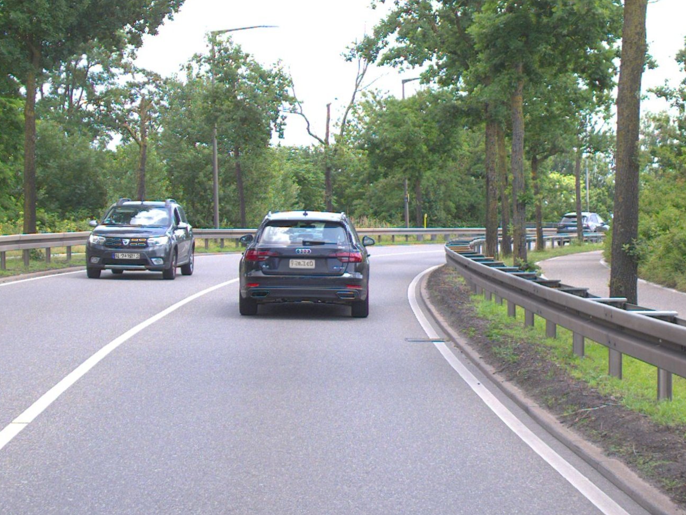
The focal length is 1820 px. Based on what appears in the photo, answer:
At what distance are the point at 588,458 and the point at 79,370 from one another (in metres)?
6.69

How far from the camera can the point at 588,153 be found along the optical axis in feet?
203

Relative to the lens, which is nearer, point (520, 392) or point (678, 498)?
point (678, 498)

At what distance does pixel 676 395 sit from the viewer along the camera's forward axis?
1284 cm

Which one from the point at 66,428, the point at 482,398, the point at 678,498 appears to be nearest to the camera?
the point at 678,498

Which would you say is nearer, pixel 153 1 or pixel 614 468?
pixel 614 468

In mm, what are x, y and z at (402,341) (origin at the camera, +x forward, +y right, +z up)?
(21181, 694, -964)

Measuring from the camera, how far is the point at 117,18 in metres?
42.5

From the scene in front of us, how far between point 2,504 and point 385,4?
31.5 meters

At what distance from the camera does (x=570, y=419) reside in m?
12.9

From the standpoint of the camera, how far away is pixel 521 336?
64.5 ft

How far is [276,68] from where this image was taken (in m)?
66.3

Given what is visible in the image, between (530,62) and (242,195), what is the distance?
166 ft

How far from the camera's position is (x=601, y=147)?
64166 millimetres

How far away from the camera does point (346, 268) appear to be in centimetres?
2362

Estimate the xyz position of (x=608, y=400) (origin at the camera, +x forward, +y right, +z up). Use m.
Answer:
(13.29, 1.93, -1.03)

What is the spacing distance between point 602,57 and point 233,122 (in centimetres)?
3824

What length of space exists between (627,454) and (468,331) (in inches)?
444

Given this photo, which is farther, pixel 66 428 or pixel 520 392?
pixel 520 392

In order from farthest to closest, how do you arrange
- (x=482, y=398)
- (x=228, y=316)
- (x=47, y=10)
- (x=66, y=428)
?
(x=47, y=10), (x=228, y=316), (x=482, y=398), (x=66, y=428)

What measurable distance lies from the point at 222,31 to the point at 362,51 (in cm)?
2714

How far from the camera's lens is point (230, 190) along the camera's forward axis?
79507mm

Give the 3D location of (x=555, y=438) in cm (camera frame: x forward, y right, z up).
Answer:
(1247, 145, -123)
